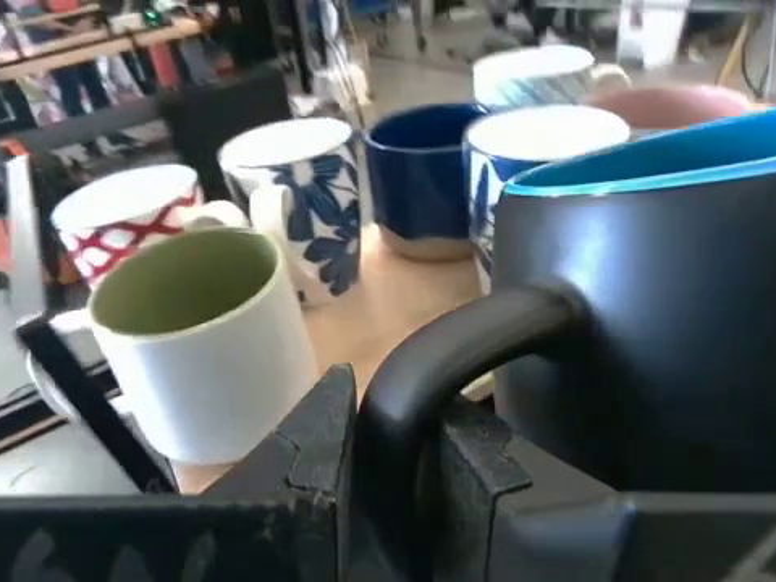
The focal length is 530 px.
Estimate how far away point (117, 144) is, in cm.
249.8
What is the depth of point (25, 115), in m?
2.093
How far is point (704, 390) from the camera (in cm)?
7.6
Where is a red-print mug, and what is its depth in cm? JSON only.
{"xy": [138, 204], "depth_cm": 29.1}
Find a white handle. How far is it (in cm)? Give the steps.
Location: (214, 215)
Edges: (181, 216), (243, 213)
Size in pixels = sqrt((243 - 181)**2 + (216 - 213)**2) = 62 px
True size ~ 3.4 cm
Distance from the camera = focal length * true size / size in pixels = 530 * 3.4 / 62 = 29.1 cm
